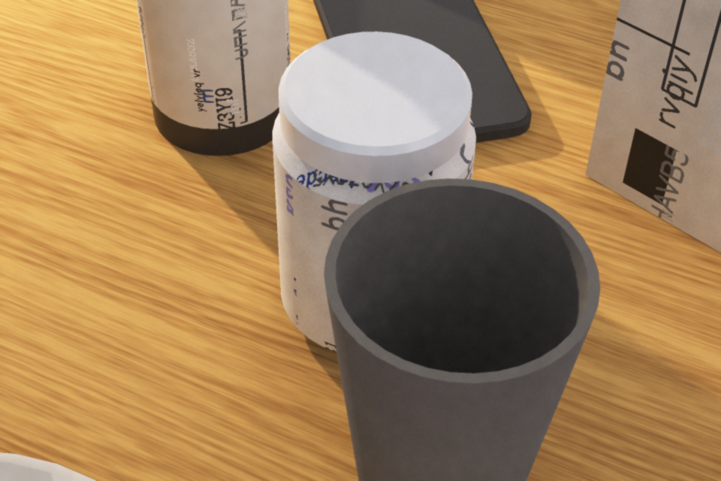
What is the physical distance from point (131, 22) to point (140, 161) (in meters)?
0.099

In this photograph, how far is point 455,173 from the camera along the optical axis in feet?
1.220

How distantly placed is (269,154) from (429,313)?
157mm

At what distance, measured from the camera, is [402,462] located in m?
0.327

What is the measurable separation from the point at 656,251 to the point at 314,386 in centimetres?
14.8

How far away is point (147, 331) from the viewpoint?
431mm

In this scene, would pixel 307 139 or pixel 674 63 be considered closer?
pixel 307 139

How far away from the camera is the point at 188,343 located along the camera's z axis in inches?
16.85

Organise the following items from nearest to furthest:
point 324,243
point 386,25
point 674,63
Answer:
point 324,243
point 674,63
point 386,25

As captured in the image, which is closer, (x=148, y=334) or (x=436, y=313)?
(x=436, y=313)

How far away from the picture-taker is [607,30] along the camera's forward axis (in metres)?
0.563

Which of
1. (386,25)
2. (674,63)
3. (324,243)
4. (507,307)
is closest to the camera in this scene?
(507,307)

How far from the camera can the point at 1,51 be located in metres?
0.546

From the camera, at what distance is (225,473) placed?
39.0cm

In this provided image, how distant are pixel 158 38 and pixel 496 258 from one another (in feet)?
0.607

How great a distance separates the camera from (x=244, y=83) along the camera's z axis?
474 mm

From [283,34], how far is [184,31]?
44 millimetres

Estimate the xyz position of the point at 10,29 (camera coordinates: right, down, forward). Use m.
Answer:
(-0.165, -0.099, 0.558)

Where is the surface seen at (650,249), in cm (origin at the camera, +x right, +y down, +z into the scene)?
(11.4, 0.3, 46.3)

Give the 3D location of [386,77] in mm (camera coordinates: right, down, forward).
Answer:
(8, -51, 374)

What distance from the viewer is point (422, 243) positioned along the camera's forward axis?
347 mm

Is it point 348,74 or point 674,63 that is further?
point 674,63

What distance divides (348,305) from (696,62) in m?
0.171
